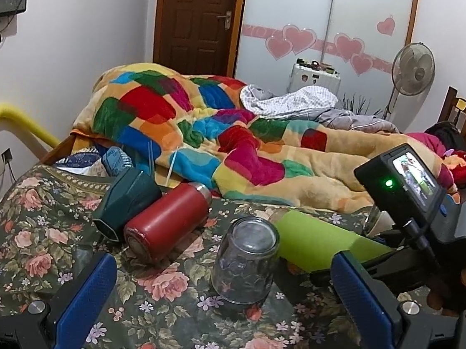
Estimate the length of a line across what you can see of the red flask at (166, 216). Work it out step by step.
Physical size: about 5.8 cm
Opposite edges: (154, 202), (185, 238)
Size in the image = sqrt((185 - 154)^2 + (238 - 202)^2) = 48 px
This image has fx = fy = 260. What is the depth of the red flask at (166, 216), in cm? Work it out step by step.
Distance = focal length * physical size / size in the image = 260 * 5.8 / 48 = 31.4 cm
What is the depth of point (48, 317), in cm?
6.1
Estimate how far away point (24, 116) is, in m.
0.990
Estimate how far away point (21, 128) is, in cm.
103.2
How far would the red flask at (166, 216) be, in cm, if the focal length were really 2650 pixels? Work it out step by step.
Distance = focal length * physical size / size in the image = 2650 * 5.8 / 48 = 320.2 cm
